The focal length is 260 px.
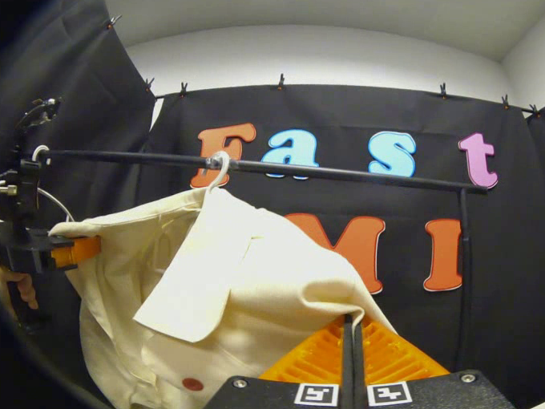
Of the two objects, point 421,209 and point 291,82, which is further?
point 291,82

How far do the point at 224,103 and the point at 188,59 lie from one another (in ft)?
3.548

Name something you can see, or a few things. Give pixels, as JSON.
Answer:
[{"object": "cream jacket", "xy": [211, 299]}]

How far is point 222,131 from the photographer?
1211 mm

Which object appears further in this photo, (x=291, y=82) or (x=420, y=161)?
(x=291, y=82)

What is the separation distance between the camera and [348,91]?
119.8 cm

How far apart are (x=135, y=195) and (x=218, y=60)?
4.641 feet

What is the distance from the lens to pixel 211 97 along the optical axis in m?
1.314

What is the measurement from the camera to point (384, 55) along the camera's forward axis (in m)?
1.734

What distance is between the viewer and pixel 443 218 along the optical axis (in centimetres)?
87.4

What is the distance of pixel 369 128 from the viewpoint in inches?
42.80

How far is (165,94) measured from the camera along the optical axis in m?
1.434

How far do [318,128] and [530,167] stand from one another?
117.1 centimetres

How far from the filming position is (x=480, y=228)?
0.821m

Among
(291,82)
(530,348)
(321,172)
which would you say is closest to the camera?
(321,172)

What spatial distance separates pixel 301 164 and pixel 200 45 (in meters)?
1.840

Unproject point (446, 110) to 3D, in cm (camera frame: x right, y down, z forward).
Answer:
(88.9, -58.3, 104.4)

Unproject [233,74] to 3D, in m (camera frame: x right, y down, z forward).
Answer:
(-0.373, -1.108, 1.740)
